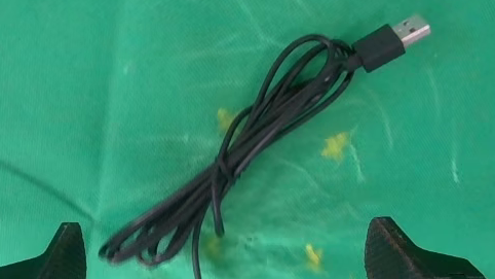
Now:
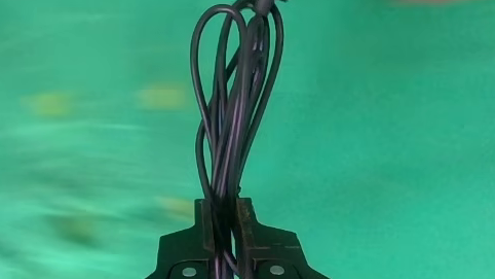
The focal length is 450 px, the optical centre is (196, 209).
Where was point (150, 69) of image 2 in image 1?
[339, 118]
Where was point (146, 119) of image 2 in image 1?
[317, 164]
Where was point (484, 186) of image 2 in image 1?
out of view
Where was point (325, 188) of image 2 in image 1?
hidden
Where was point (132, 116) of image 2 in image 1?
[306, 158]
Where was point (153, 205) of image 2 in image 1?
[294, 247]
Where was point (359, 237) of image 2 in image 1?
out of view
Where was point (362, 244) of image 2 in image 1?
out of view
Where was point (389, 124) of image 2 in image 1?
out of view
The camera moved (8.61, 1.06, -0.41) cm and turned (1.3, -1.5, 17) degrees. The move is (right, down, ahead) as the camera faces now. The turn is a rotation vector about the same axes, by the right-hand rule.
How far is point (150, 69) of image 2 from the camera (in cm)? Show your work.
Same point in image 1: (339, 118)
Lens distortion: small
Without the rotation = (339, 118) rotated by (-1.3, 1.5, -17) degrees = (320, 88)
Shift in x = 320 - 150 = 170 px
Pixels from centre = 320 - 196 = 124 px
Depth = (focal length * move right - pixels from centre * move ahead) / shift = (450 * 8.61 - 124 * (-0.41)) / 170 = (3874.5 - (-50.84)) / 170 = 3925.34 / 170 = 23.1 cm
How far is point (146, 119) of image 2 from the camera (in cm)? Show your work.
Same point in image 1: (317, 164)
Lens distortion: small
Without the rotation = (317, 164) rotated by (-1.3, 1.5, -17) degrees = (312, 139)
Shift in x = 312 - 146 = 166 px
Pixels from centre = 312 - 196 = 116 px
Depth = (focal length * move right - pixels from centre * move ahead) / shift = (450 * 8.61 - 116 * (-0.41)) / 166 = (3874.5 - (-47.56)) / 166 = 3922.06 / 166 = 23.6 cm
